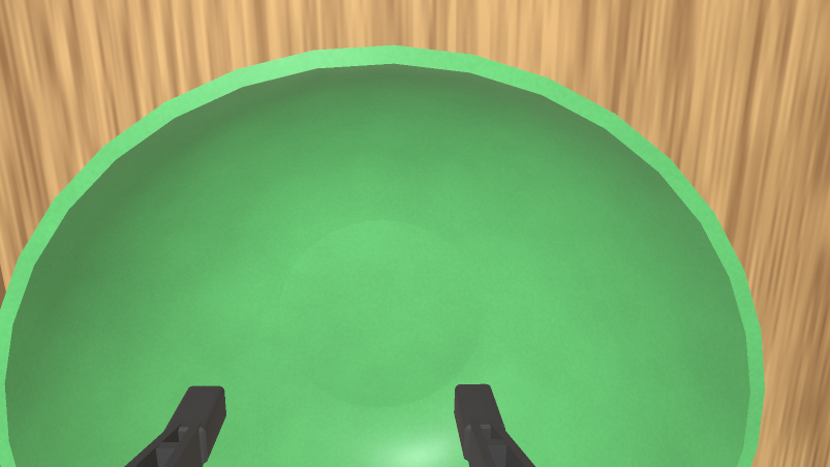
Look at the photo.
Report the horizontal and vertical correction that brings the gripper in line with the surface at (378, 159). Go 0.8 centimeters to the right and 3.9 centimeters up.
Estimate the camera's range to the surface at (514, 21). Approximately 15.7 centimeters.
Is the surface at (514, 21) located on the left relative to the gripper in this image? No
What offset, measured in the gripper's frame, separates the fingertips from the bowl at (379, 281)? Roughly 0.8 centimeters to the right, 0.1 centimeters up and 6.1 centimeters forward.
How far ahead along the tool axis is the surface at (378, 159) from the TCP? Around 5.2 centimeters to go.
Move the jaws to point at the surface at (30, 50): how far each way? About 8.6 centimeters to the left and 6.7 centimeters up.
